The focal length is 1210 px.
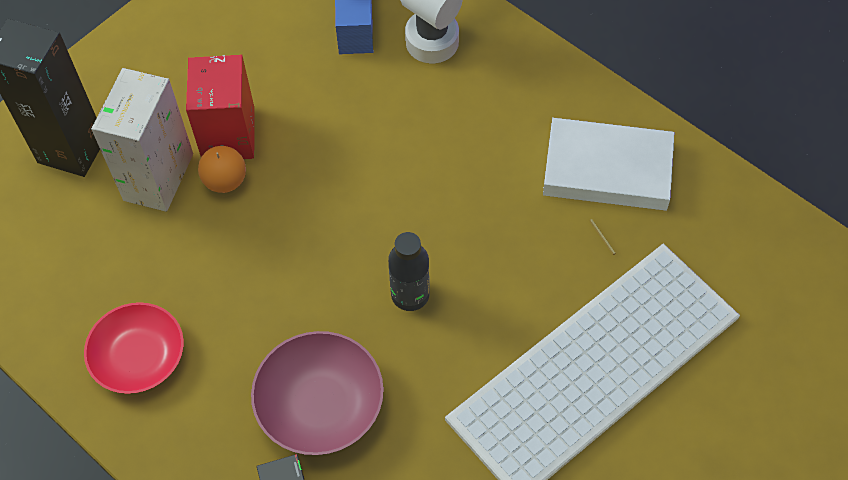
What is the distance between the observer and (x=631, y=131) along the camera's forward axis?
62.26 inches

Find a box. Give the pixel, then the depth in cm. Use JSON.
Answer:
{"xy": [46, 97], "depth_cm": 143.6}

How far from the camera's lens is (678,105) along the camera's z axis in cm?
237.5

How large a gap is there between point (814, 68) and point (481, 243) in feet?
3.865

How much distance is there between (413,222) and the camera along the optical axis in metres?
1.552

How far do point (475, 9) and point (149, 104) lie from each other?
20.21 inches

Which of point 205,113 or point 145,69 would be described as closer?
point 205,113

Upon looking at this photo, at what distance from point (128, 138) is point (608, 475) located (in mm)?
680

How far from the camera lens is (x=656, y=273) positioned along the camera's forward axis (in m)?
1.494

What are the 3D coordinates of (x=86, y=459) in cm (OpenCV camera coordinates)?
(-56.7, 36.9, 203.9)

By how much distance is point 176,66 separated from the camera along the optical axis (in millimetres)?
1678

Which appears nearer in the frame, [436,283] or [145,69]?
[436,283]

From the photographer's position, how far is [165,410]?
1.432 m

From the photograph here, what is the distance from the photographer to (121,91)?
145.3 cm

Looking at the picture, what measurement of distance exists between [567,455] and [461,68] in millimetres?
571

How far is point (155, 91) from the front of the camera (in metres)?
1.453

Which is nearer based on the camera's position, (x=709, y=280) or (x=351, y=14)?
(x=709, y=280)

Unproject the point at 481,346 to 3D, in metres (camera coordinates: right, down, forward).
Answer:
(0.070, 0.129, 1.467)
